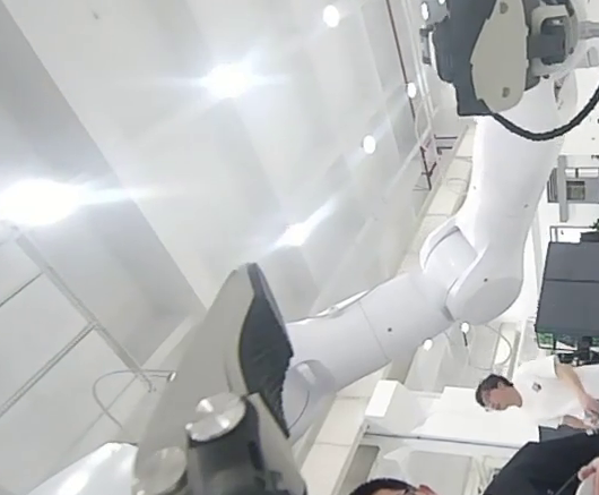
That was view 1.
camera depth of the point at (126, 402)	17.1ft
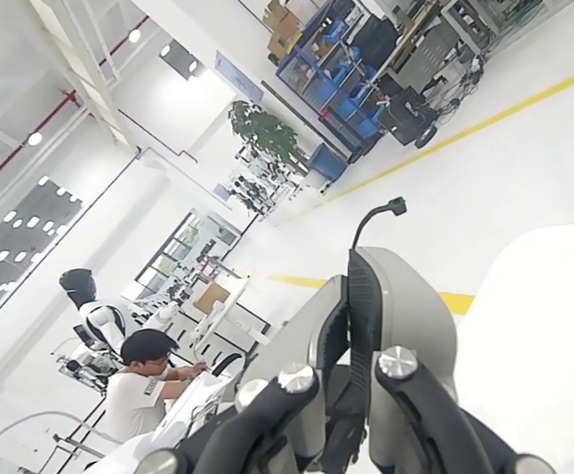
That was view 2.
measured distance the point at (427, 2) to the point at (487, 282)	13.5ft
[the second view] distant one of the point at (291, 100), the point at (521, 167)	the point at (291, 100)
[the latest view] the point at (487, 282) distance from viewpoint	1.6ft
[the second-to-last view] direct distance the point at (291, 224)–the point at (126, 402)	6.7ft
